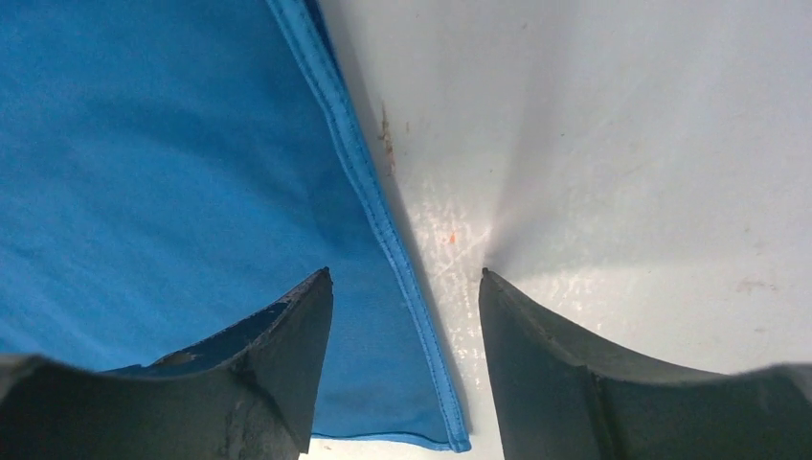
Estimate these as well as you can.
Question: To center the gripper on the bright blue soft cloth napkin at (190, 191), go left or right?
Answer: left

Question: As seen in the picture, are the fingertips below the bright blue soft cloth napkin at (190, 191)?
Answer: yes

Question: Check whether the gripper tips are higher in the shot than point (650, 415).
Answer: yes

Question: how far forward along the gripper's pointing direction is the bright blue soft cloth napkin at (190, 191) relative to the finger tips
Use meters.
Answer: 0.029

